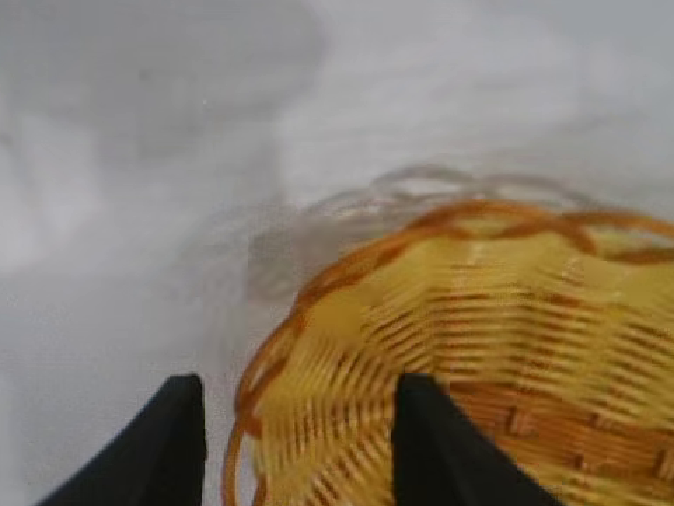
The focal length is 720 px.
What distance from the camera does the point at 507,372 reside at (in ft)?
0.641

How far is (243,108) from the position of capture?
17.8 centimetres

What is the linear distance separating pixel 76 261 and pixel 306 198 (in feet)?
0.198

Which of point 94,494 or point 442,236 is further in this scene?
point 442,236

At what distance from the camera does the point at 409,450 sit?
4.36 inches

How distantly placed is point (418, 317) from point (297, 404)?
0.039 meters

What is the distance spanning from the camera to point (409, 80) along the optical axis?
18.0 centimetres

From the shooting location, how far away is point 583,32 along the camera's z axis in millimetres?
181

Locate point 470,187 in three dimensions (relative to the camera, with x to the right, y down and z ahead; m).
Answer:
(0.034, -0.017, 0.186)

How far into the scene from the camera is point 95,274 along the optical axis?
0.595 feet

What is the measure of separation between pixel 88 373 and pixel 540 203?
12.3cm

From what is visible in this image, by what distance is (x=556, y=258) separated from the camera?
0.620 feet

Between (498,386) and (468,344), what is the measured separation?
15mm

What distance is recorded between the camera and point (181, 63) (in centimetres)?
17.6

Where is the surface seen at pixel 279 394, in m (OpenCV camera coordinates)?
(-0.015, 0.037, 0.189)

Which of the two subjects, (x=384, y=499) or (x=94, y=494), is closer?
(x=94, y=494)

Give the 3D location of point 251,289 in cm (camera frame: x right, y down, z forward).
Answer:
(-2.2, 0.9, 18.5)

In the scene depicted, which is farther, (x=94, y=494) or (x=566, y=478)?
(x=566, y=478)

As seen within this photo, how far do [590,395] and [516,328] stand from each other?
28mm

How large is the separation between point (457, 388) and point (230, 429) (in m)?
0.061

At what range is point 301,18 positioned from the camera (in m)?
0.176
